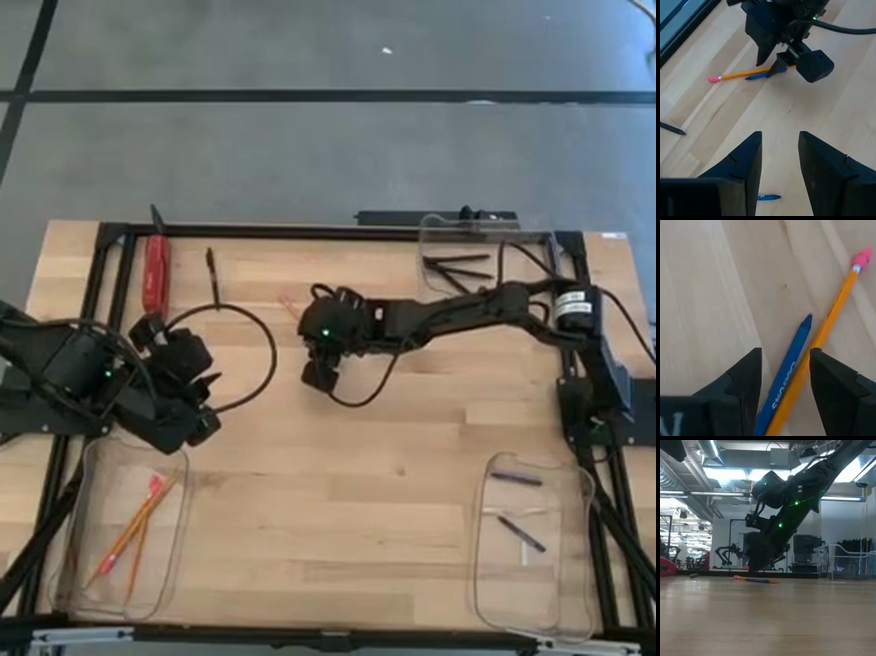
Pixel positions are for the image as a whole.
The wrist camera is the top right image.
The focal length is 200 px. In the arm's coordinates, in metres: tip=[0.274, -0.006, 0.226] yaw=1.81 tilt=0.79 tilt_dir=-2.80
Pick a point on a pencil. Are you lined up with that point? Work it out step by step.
Pencil: at (739, 74)
Going straight down, the gripper lands at: (784, 181)
Gap right in the image ≈ -0.084 m
Gap up in the image ≈ 0.214 m
Image right, in the arm's axes = (cos(yaw), sin(yaw)) = (cos(1.81), sin(1.81)) = (-0.237, 0.972)
Image up, in the arm's axes = (-sin(yaw), cos(yaw)) = (-0.972, -0.237)
Move = gap right * image right + gap up * image up = -0.084 * (-0.237, 0.972) + 0.214 * (-0.972, -0.237) = (-0.188, -0.132) m
Goal = tip + move = (0.274, -0.006) + (-0.188, -0.132) = (0.086, -0.138) m
Distance to move = sqrt((-0.188)^2 + (-0.132)^2) = 0.230 m
Lined up (within 0.02 m)? 0.230 >= 0.02, so no
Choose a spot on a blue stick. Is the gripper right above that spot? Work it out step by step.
Blue stick: at (755, 77)
Going straight down, the gripper lands at: (784, 181)
Gap right in the image ≈ -0.050 m
Gap up in the image ≈ 0.205 m
Image right, in the arm's axes = (cos(yaw), sin(yaw)) = (cos(1.81), sin(1.81)) = (-0.237, 0.972)
Image up, in the arm's axes = (-sin(yaw), cos(yaw)) = (-0.972, -0.237)
Move = gap right * image right + gap up * image up = -0.050 * (-0.237, 0.972) + 0.205 * (-0.972, -0.237) = (-0.187, -0.097) m
Goal = tip + move = (0.274, -0.006) + (-0.187, -0.097) = (0.087, -0.103) m
Distance to move = sqrt((-0.187)^2 + (-0.097)^2) = 0.211 m
Lined up (within 0.02 m)? 0.211 >= 0.02, so no
